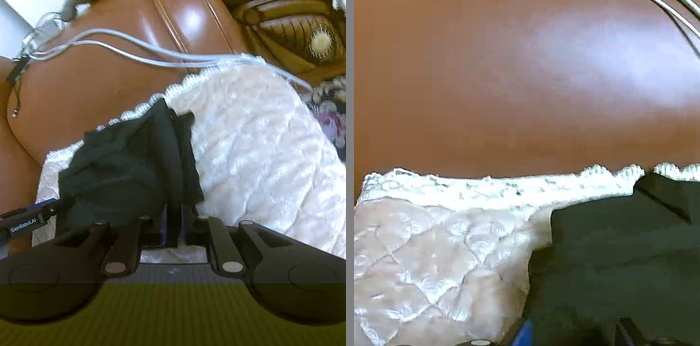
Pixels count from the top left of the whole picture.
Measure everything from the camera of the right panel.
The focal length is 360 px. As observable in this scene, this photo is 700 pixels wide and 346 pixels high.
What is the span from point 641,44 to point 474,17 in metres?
0.133

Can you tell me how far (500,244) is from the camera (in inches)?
9.12

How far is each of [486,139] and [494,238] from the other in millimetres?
75

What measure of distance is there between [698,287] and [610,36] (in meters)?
0.199

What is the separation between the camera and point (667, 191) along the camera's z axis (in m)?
0.206

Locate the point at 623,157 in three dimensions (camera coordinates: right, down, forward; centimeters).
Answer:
(7.5, -1.3, 27.5)

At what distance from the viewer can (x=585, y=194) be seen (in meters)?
0.259

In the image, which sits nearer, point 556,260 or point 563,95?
point 556,260

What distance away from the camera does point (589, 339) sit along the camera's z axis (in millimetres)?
152

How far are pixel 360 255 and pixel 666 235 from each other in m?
0.188

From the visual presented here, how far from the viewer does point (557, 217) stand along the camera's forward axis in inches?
8.44

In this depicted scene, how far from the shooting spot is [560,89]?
26.4 centimetres

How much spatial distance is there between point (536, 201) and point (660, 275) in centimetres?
10.6

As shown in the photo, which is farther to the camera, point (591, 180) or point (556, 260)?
point (591, 180)

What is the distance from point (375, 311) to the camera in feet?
0.597

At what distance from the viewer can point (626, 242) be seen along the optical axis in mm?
192

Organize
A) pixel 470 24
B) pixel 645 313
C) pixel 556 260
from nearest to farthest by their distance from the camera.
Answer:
1. pixel 645 313
2. pixel 556 260
3. pixel 470 24

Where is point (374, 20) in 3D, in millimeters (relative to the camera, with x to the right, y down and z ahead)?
(-127, -129, 256)

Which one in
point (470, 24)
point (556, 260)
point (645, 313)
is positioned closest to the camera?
point (645, 313)

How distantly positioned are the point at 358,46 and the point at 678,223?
268 mm

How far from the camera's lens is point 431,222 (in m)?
0.235

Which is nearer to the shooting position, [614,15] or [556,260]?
[556,260]

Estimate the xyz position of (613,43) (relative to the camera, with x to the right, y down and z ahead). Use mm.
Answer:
(65, -105, 266)
